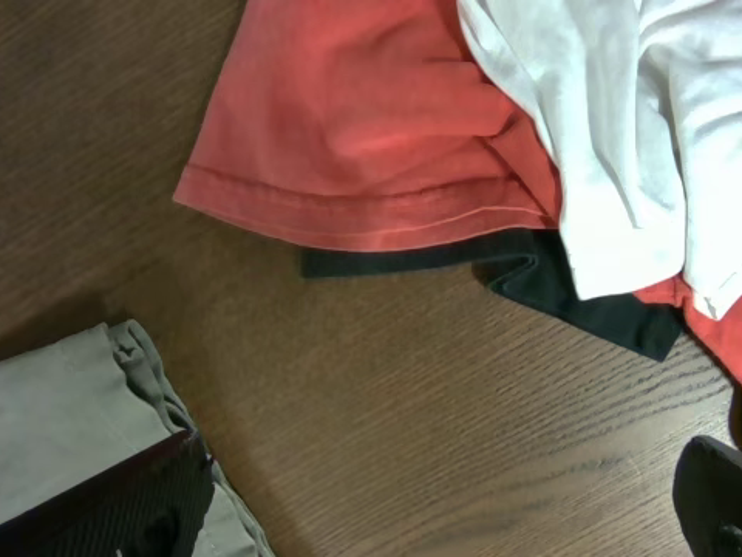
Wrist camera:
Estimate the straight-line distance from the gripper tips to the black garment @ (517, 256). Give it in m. roughly 0.107 m
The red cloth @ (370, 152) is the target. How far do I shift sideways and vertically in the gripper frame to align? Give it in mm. 29 mm to the left; 34 mm up
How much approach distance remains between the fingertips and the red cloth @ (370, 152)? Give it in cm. roughly 12.7 cm
